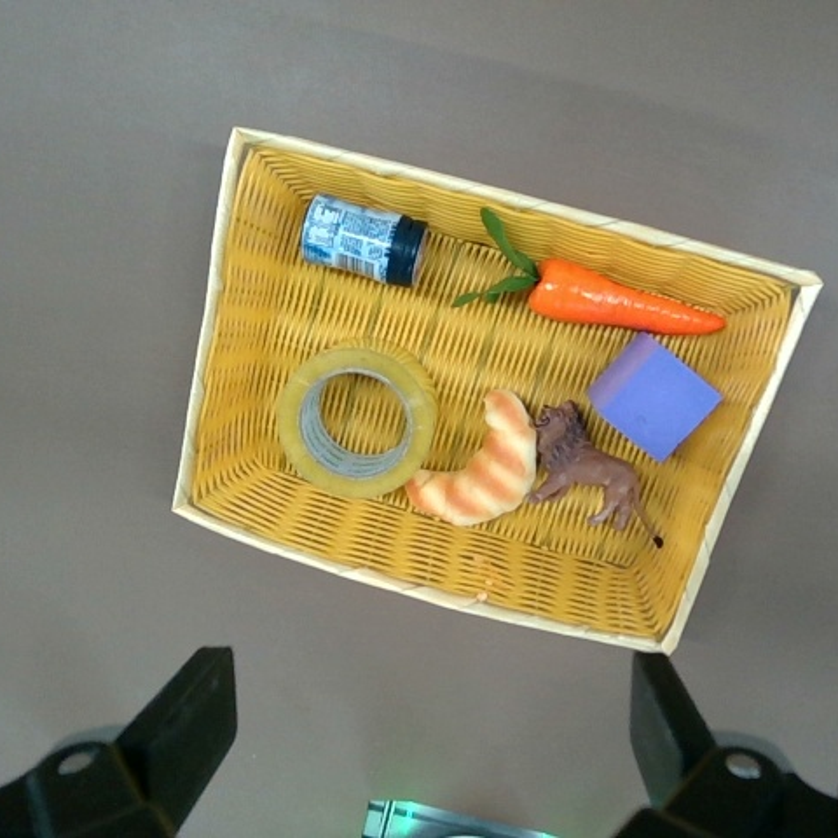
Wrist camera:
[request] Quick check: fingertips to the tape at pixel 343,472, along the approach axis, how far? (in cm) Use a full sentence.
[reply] The forward distance from the fingertips along the approach axis to the tape at pixel 343,472 is 34.1 centimetres.
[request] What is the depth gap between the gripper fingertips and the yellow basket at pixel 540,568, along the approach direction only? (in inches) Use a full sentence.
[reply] Depth-wise, along the approach, the yellow basket at pixel 540,568 lies in front of the fingers by 14.1 inches.
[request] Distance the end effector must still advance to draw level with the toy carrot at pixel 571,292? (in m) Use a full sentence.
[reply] Only counting the approach direction, the toy carrot at pixel 571,292 is forward of the fingertip plane by 0.317 metres.
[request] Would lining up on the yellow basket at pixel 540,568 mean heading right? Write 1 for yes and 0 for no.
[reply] 1
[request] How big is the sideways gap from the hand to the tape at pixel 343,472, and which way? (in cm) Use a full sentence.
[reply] Lining my fingers up with the tape at pixel 343,472 takes a sideways move of 9.1 centimetres to the left.
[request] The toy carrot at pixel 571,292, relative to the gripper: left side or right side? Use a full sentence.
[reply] To grasp the toy carrot at pixel 571,292, the jaws have to slide right.
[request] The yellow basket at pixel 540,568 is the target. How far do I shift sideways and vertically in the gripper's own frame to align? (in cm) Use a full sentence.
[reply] The gripper should go 5.8 centimetres to the right and 9.7 centimetres down.
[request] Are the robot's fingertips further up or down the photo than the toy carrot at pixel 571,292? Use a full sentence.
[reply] The robot's fingertips are further down in the photo.
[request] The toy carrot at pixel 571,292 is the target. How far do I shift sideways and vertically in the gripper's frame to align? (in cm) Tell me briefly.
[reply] Go 7.4 centimetres to the right and 11.3 centimetres up.
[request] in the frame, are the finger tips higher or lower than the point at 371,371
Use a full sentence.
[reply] The finger tips are lower in the frame.
